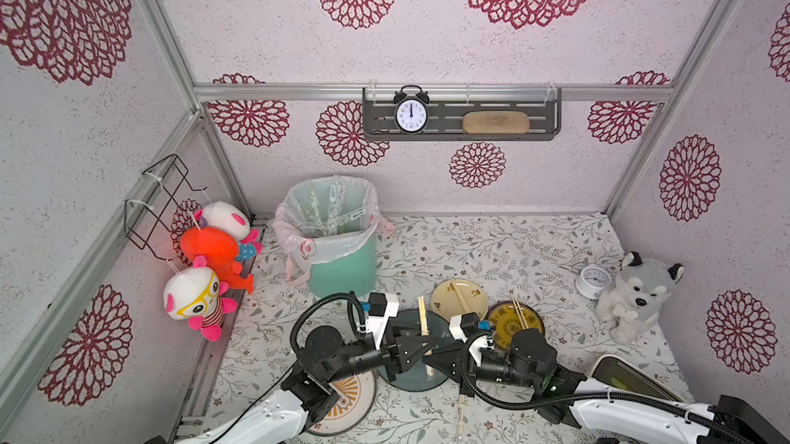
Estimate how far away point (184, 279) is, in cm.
82.2
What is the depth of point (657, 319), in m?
0.95
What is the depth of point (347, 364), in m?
0.64
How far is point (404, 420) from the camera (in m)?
0.84
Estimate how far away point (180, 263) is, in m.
0.93
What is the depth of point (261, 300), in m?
1.04
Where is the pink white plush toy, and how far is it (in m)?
(220, 216), 0.954 m
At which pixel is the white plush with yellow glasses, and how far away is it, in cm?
(196, 295), 80.2 cm
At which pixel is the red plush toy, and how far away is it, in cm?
(218, 246), 91.0 cm
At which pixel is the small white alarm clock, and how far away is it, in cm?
(593, 279), 103.6 cm
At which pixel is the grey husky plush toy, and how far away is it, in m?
(630, 306), 0.863 m
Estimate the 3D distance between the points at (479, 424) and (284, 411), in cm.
45.3
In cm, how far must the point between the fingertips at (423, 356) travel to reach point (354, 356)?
13.5
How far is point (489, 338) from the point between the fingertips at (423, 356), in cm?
13.6
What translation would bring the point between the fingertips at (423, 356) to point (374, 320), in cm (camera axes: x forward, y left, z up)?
-7.8, 8.3, 8.1
